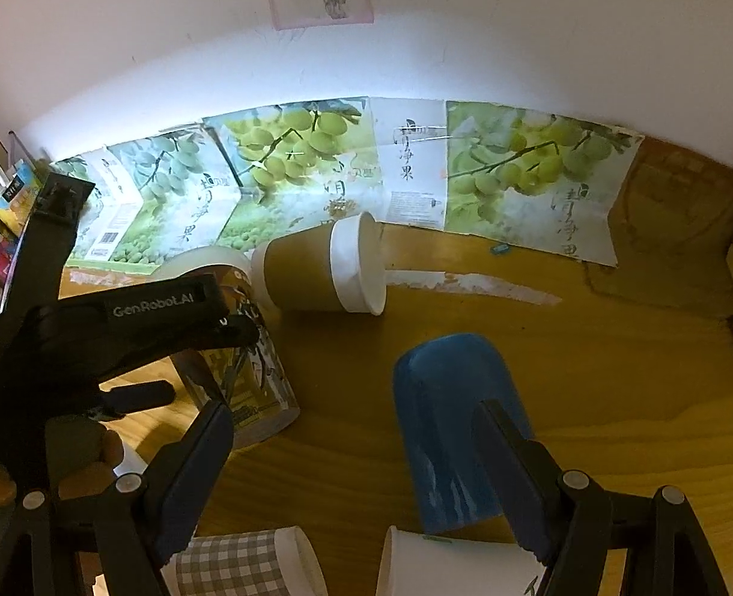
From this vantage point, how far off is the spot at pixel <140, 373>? 0.267 m.
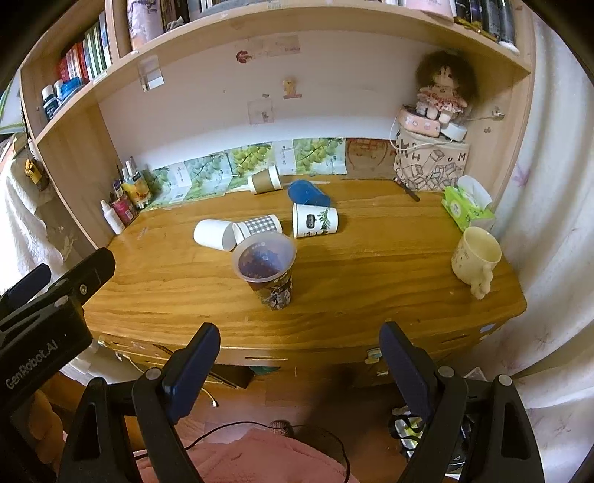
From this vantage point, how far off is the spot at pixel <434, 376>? 0.068 m.
